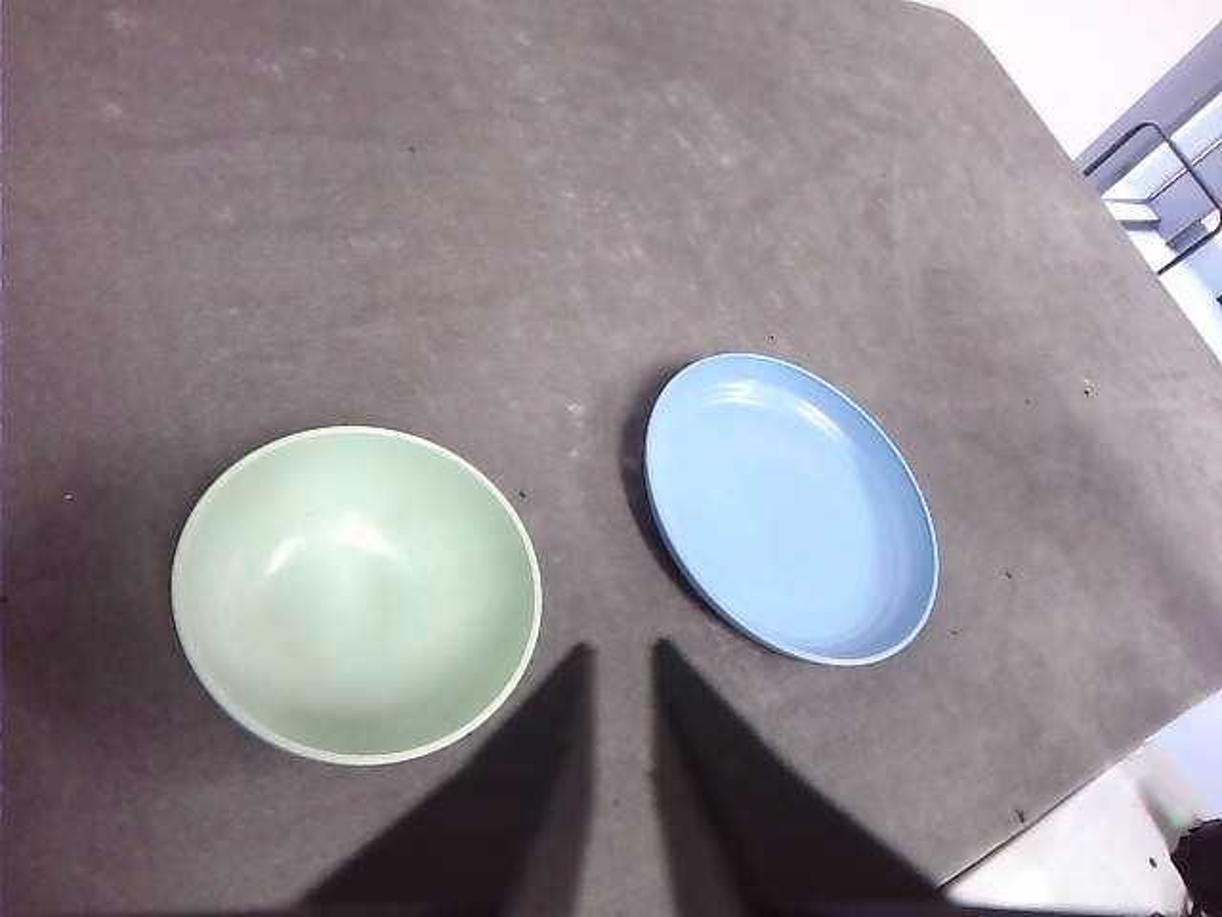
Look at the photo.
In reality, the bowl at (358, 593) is 13.5 centimetres wide.
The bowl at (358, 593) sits 37.2 centimetres from the camera.
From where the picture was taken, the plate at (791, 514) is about 51.9 centimetres away.
